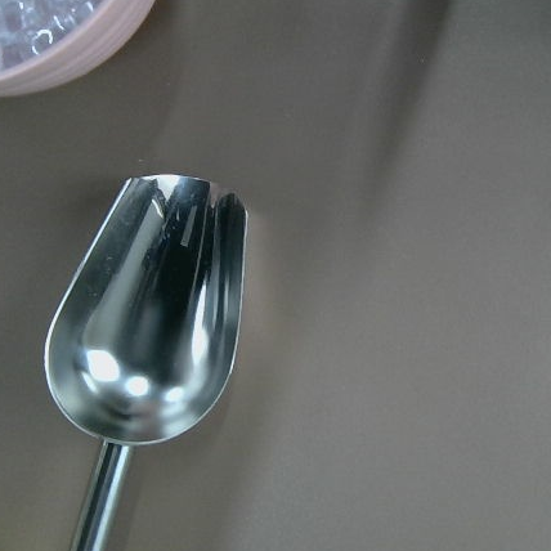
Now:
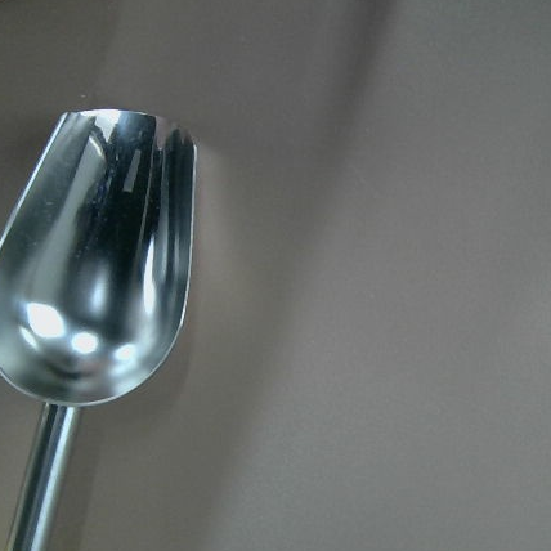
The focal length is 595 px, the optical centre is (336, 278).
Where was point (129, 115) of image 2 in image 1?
[186, 179]
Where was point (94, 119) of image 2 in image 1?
[155, 182]
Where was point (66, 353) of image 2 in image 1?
[121, 396]
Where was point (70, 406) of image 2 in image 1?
[125, 444]
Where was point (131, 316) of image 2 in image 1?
[181, 361]
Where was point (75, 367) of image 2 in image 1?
[129, 409]
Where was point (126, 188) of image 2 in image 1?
[183, 244]
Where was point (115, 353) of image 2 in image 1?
[164, 395]
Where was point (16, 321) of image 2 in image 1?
[77, 366]
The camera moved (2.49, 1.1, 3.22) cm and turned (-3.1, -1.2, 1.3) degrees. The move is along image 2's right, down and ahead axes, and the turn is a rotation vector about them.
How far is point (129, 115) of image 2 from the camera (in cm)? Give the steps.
Match in image 1: (186, 179)
Lens distortion: small
With the camera's turn undone = (186, 179) rotated by (3.1, 1.2, -1.3) degrees = (195, 150)
Disparity in x = 195 - 129 = 66 px
Pixels from centre = 195 - 336 = -141 px
Depth = (focal length * move right - pixels from centre * move ahead) / disparity = (595 * 2.49 - (-141) * 3.22) / 66 = (1481.55 - (-454.02)) / 66 = 1935.57 / 66 = 29.3 cm
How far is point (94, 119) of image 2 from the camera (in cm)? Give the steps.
Match in image 1: (155, 182)
Lens distortion: small
With the camera's turn undone = (155, 182) rotated by (3.1, 1.2, -1.3) degrees = (164, 153)
Disparity in x = 164 - 94 = 70 px
Pixels from centre = 164 - 336 = -172 px
Depth = (focal length * move right - pixels from centre * move ahead) / disparity = (595 * 2.49 - (-172) * 3.22) / 70 = (1481.55 - (-553.84)) / 70 = 2035.39 / 70 = 29.1 cm
